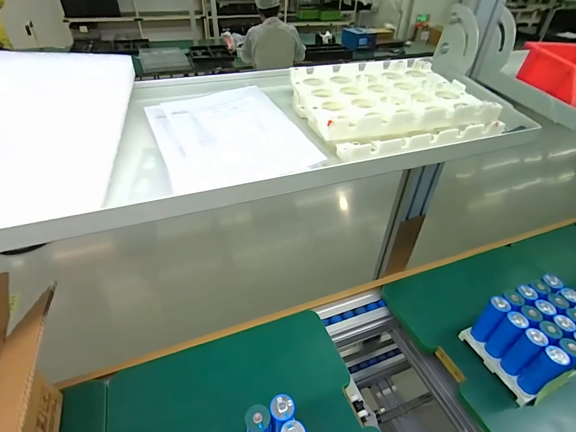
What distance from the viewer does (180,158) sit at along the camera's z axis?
38.8 centimetres

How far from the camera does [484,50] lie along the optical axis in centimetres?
60.9

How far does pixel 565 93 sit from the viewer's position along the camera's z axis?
1.735 feet

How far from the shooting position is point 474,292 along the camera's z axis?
2.734ft

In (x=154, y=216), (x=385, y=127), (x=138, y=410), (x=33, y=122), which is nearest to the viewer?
(x=154, y=216)

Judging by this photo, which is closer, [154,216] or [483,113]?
[154,216]

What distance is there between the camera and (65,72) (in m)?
0.440

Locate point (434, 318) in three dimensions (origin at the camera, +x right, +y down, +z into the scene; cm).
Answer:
(38.4, 26.7, 85.9)

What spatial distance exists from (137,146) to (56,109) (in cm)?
17.2

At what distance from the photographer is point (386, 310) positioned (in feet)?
3.044

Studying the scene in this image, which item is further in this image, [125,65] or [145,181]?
[125,65]

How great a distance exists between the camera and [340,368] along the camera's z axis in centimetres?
74.6

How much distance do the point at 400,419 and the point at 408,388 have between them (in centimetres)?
11.1

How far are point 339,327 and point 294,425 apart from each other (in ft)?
1.341

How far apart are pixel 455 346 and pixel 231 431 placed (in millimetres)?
561

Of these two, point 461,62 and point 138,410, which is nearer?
point 461,62

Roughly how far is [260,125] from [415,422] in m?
1.160

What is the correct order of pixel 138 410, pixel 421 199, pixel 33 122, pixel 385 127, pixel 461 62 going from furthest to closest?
pixel 421 199, pixel 138 410, pixel 461 62, pixel 33 122, pixel 385 127

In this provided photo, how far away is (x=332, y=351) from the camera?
77.6 centimetres

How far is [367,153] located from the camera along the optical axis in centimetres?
38.2

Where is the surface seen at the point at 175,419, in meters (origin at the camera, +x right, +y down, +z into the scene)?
(-0.238, 0.430, 0.694)

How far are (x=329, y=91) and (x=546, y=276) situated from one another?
2.397 ft

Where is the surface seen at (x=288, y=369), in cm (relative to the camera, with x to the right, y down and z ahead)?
(0.0, 35.8, 76.6)
